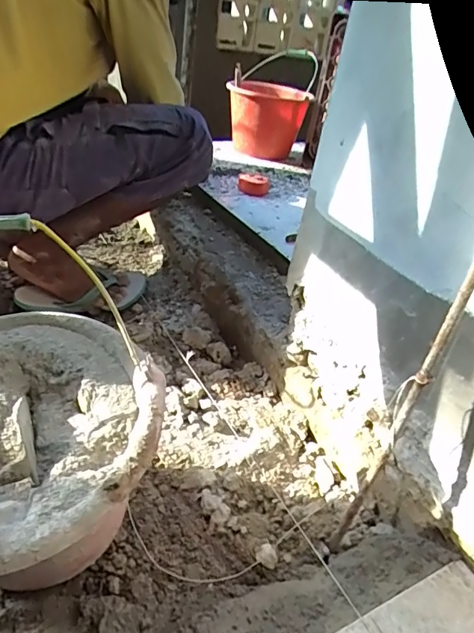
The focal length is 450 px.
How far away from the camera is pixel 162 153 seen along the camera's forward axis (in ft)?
2.579

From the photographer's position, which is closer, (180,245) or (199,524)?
(199,524)

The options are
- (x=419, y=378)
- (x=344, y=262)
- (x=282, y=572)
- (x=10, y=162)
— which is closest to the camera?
(x=419, y=378)

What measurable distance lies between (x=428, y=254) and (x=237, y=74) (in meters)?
1.226

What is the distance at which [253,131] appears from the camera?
57.27 inches

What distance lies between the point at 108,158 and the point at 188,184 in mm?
145

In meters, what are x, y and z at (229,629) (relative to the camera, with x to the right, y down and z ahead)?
(-0.008, 0.301, 0.435)

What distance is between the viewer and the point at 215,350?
840mm

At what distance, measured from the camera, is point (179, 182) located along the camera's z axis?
0.822m

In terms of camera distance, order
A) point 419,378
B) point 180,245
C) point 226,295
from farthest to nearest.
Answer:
point 180,245
point 226,295
point 419,378

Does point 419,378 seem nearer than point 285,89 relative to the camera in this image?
Yes

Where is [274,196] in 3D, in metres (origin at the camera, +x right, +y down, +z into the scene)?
(0.102, -0.324, 1.223)

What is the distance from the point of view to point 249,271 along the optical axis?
0.945 meters

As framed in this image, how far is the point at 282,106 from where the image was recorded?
4.693ft

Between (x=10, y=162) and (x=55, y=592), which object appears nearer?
(x=55, y=592)

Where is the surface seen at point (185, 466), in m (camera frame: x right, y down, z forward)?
(-0.072, 0.210, 0.634)

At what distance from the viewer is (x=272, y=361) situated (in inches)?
30.78

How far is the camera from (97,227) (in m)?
0.870

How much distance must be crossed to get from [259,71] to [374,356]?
4.025 ft

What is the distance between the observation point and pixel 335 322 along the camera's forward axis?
638 mm

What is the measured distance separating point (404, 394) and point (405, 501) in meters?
0.190

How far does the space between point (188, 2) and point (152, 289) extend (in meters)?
0.727

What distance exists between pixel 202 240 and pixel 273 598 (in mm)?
749
